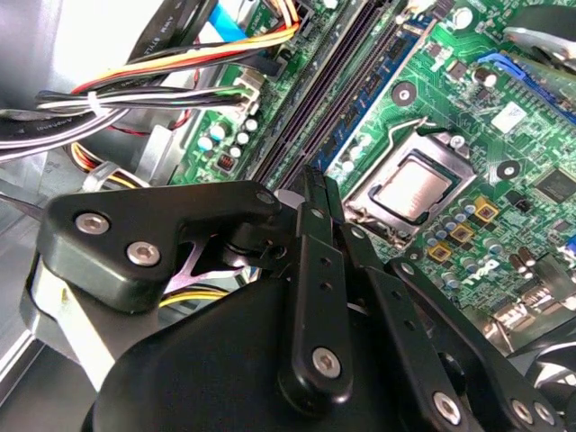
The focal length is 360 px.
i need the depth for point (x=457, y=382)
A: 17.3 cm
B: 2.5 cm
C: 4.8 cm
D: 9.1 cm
D

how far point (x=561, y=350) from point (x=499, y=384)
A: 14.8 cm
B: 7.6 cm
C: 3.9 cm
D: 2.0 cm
A

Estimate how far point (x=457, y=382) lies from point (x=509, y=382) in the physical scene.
1.2 cm

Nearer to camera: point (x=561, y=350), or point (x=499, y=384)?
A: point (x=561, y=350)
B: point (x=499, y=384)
B

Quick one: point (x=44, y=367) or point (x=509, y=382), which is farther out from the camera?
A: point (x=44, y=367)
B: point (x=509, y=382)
A

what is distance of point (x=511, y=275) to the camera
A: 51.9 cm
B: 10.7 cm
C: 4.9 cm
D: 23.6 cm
D

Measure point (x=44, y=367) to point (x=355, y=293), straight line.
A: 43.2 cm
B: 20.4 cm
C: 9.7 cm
B

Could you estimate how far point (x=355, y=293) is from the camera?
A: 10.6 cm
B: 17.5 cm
A

